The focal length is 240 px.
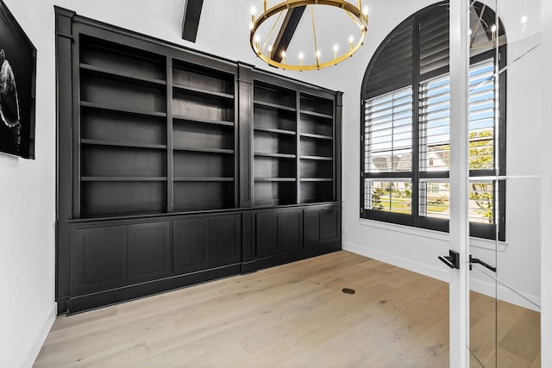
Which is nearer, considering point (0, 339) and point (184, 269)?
point (0, 339)

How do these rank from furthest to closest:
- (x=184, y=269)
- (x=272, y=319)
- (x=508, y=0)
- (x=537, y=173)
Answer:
(x=184, y=269)
(x=272, y=319)
(x=508, y=0)
(x=537, y=173)

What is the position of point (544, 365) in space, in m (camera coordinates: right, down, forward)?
(0.71, 0.48, 0.64)

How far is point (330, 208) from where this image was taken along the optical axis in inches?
166

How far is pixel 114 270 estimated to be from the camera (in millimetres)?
2488

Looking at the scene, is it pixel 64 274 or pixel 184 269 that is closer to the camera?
pixel 64 274

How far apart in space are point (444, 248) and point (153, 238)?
3.51 metres

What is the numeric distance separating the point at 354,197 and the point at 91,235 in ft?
12.0

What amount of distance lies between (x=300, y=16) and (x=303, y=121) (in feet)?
5.10

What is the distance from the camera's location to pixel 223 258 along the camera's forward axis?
3.14m

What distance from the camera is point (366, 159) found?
4.01 metres

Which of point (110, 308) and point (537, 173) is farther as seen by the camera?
point (110, 308)

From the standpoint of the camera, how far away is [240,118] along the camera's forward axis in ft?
10.8

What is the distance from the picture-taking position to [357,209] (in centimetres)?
416

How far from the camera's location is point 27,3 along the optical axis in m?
1.66

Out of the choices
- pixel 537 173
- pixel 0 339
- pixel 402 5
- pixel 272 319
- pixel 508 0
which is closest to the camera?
pixel 537 173

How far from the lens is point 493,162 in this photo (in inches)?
36.4

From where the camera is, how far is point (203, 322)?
217 centimetres

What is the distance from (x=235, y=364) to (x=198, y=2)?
3628 millimetres

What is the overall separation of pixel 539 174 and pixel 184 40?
3.63 m

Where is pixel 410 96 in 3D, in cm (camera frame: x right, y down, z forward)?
(189, -123, 339)

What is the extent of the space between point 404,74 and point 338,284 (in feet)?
10.00

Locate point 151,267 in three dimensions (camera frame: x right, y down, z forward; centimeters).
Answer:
(-138, 93, 268)
